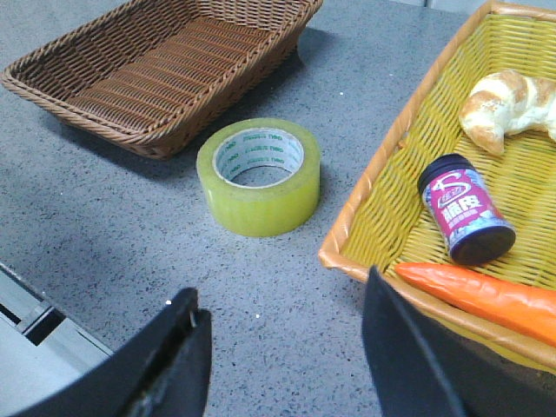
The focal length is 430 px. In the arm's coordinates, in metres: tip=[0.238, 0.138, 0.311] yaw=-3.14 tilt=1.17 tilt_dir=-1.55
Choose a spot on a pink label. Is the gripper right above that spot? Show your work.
Pink label: pixel (460, 200)
Spot straight below the gripper: below the image
Error right in the image ~ 0.126 m
Error up in the image ~ 0.170 m
Image right, in the arm's axes = (cos(yaw), sin(yaw)) = (cos(-3.14), sin(-3.14)) = (-1.000, -0.002)
Image up, in the arm's axes = (-sin(yaw), cos(yaw)) = (0.002, -1.000)
Move = error right * image right + error up * image up = 0.126 * (-1.000, -0.002) + 0.170 * (0.002, -1.000) = (-0.126, -0.170) m
Goal = tip + move = (0.238, 0.138) + (-0.126, -0.170) = (0.112, -0.032) m
Distance to move = sqrt((-0.126)**2 + (-0.170)**2) = 0.212 m
Lined up (within 0.02 m)? 0.212 >= 0.02, so no
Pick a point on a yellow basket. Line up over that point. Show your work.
Yellow basket: pixel (383, 228)
Spot straight below the gripper: below the image
Error right in the image ~ 0.069 m
Error up in the image ~ 0.163 m
Image right, in the arm's axes = (cos(yaw), sin(yaw)) = (cos(-3.14), sin(-3.14)) = (-1.000, -0.002)
Image up, in the arm's axes = (-sin(yaw), cos(yaw)) = (0.002, -1.000)
Move = error right * image right + error up * image up = 0.069 * (-1.000, -0.002) + 0.163 * (0.002, -1.000) = (-0.069, -0.163) m
Goal = tip + move = (0.238, 0.138) + (-0.069, -0.163) = (0.169, -0.025) m
Distance to move = sqrt((-0.069)**2 + (-0.163)**2) = 0.177 m
Already lined up (within 0.02 m)? 0.177 >= 0.02, so no
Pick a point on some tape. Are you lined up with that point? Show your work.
Tape: pixel (273, 208)
Spot straight below the gripper: below the image
Error right in the image ~ -0.017 m
Error up in the image ~ 0.190 m
Image right, in the arm's axes = (cos(yaw), sin(yaw)) = (cos(-3.14), sin(-3.14)) = (-1.000, -0.002)
Image up, in the arm's axes = (-sin(yaw), cos(yaw)) = (0.002, -1.000)
Move = error right * image right + error up * image up = -0.017 * (-1.000, -0.002) + 0.190 * (0.002, -1.000) = (0.017, -0.190) m
Goal = tip + move = (0.238, 0.138) + (0.017, -0.190) = (0.255, -0.052) m
Distance to move = sqrt(0.017**2 + (-0.190)**2) = 0.191 m
Lined up (within 0.02 m)? 0.191 >= 0.02, so no
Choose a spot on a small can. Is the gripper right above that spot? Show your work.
Small can: pixel (478, 234)
Spot straight below the gripper: below the image
Error right in the image ~ 0.129 m
Error up in the image ~ 0.139 m
Image right, in the arm's axes = (cos(yaw), sin(yaw)) = (cos(-3.14), sin(-3.14)) = (-1.000, -0.002)
Image up, in the arm's axes = (-sin(yaw), cos(yaw)) = (0.002, -1.000)
Move = error right * image right + error up * image up = 0.129 * (-1.000, -0.002) + 0.139 * (0.002, -1.000) = (-0.129, -0.139) m
Goal = tip + move = (0.238, 0.138) + (-0.129, -0.139) = (0.109, -0.001) m
Distance to move = sqrt((-0.129)**2 + (-0.139)**2) = 0.190 m
Lined up (within 0.02 m)? 0.190 >= 0.02, so no
